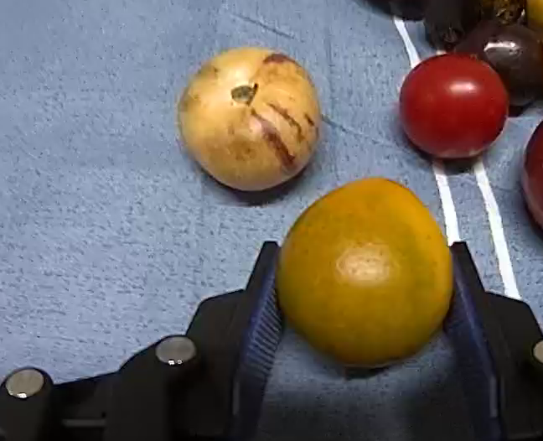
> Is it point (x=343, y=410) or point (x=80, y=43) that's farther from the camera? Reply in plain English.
Point (x=80, y=43) lies farther out.
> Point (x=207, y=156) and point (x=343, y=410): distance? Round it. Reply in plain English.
My estimate is 7 cm.
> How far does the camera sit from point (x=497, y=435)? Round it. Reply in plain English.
About 7 cm from the camera.
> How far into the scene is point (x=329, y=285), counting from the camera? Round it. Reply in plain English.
Somewhere near 10 cm.
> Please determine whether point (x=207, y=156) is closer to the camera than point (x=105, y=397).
no
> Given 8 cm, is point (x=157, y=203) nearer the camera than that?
no
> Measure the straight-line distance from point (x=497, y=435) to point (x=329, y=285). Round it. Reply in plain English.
Looks like 4 cm.
